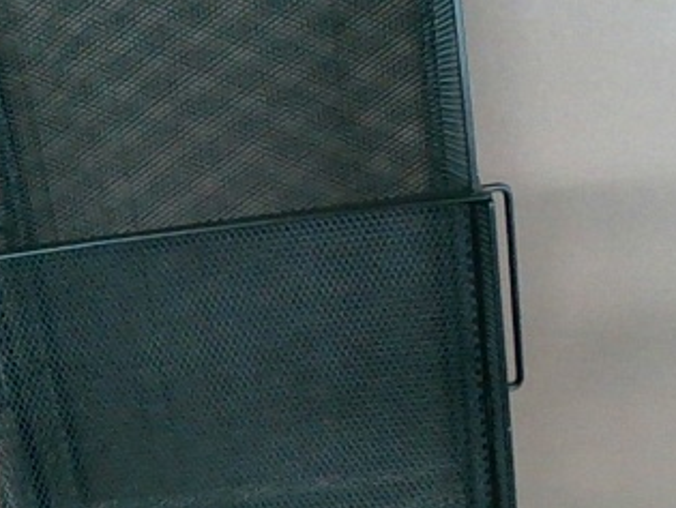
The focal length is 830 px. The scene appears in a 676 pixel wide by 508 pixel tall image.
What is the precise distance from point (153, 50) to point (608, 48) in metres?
0.250

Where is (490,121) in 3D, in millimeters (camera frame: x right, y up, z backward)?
(84, 74, -474)

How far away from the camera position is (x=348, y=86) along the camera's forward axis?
18.45 inches

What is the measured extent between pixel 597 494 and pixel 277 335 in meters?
0.223

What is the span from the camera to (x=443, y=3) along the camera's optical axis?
0.376 meters

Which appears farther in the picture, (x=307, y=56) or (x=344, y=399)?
(x=344, y=399)

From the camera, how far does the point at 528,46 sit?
0.467 metres

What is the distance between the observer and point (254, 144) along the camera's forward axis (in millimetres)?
472

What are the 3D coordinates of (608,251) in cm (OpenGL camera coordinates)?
(15.6, 0.1, -49.1)

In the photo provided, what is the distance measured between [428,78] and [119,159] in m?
0.180

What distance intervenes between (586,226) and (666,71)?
0.094m

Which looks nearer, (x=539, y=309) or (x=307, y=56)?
(x=307, y=56)

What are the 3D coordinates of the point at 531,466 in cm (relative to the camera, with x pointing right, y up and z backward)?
(11.9, -13.1, -51.5)

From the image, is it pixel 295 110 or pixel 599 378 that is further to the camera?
pixel 599 378

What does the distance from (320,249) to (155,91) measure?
130 mm

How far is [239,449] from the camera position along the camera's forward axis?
0.503 m

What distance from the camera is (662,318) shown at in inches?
19.70

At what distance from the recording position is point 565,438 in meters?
0.512

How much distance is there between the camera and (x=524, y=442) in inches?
20.16

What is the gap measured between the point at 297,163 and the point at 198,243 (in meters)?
0.073

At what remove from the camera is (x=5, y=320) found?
42.2cm
